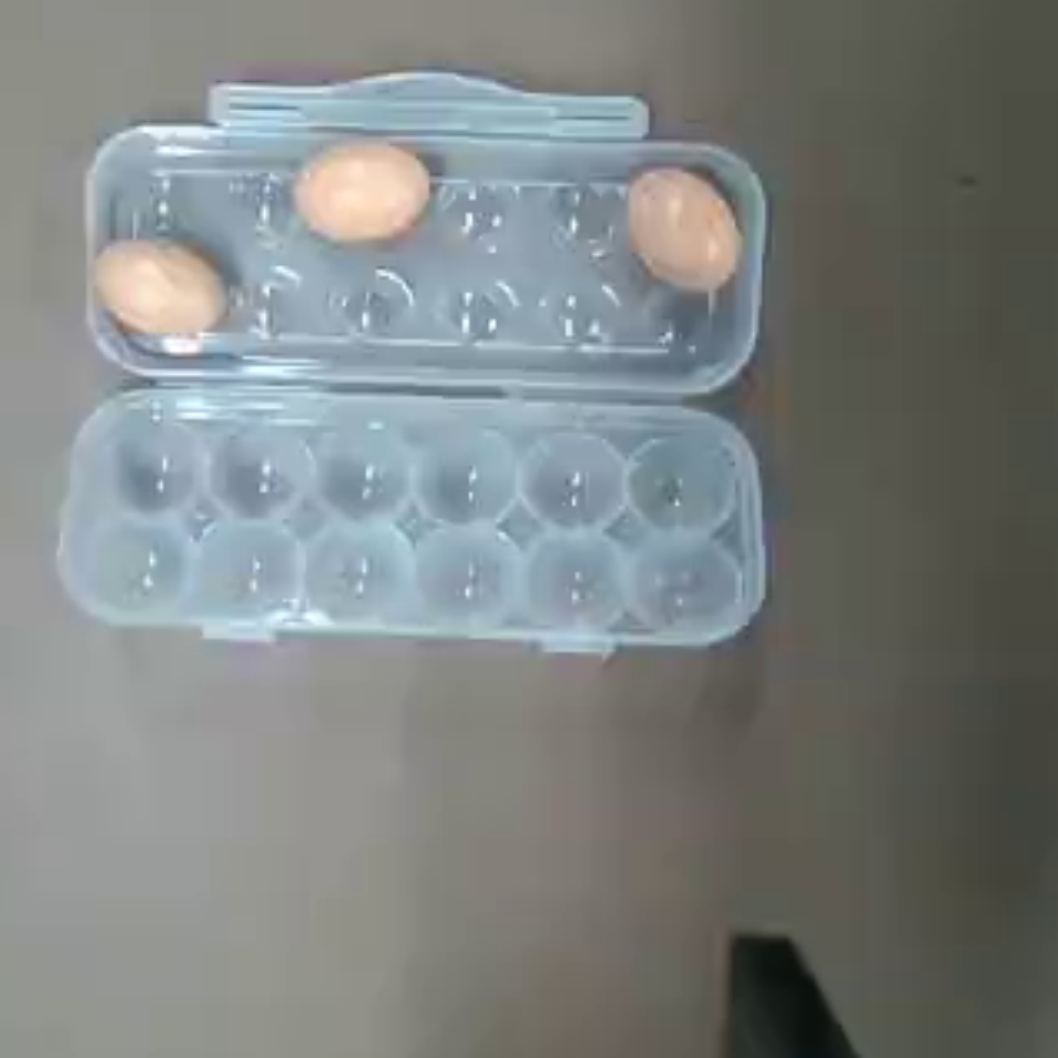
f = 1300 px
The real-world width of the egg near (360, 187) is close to 5.7 centimeters.
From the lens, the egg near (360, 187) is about 55.6 centimeters away.
